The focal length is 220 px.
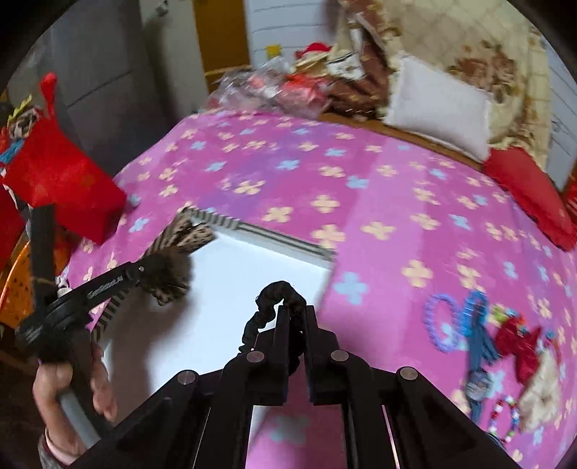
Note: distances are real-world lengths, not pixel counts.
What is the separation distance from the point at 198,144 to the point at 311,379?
577 millimetres

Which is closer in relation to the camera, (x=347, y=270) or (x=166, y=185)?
(x=347, y=270)

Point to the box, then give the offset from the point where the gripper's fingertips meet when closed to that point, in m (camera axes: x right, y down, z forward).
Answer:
(274,235), offset (-0.019, -0.060, 0.127)

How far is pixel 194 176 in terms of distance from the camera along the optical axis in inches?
16.05

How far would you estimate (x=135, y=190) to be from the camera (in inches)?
15.89

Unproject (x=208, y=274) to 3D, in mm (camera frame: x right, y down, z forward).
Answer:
(-102, 24, 263)

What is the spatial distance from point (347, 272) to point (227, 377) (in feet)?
0.700

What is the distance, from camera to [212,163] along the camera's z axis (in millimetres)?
430

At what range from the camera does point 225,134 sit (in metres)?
0.517

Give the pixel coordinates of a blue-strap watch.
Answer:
[476,361]

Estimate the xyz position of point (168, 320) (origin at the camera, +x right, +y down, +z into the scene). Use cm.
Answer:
(-14.5, 7.8, 22.8)

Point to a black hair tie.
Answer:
(274, 299)

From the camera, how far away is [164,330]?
22.1cm

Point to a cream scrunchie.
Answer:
(541,386)

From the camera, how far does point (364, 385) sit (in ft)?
0.200

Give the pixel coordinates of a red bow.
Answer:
(519, 343)

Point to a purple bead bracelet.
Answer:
(438, 325)

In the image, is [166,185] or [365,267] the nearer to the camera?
[365,267]

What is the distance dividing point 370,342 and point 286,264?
0.132 metres

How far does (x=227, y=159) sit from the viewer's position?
437 millimetres

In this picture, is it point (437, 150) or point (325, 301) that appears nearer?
point (325, 301)

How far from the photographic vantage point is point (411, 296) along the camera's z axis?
23.5cm

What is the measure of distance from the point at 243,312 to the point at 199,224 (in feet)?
0.448
